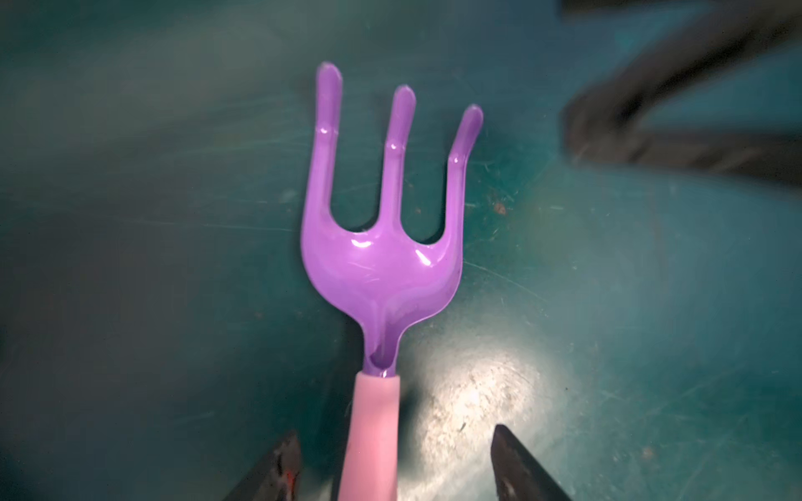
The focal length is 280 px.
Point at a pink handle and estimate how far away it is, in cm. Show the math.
Location: (373, 433)
Edges: (348, 436), (398, 437)
Size in the image = sqrt((398 - 348)^2 + (437 - 436)^2) = 50 px
Real size ≈ 1.9 cm
Distance = focal length * real size / size in the image = 280 * 1.9 / 50 = 10.6 cm
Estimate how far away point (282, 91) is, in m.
0.123
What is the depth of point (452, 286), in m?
0.128
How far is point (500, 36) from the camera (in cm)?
15.0
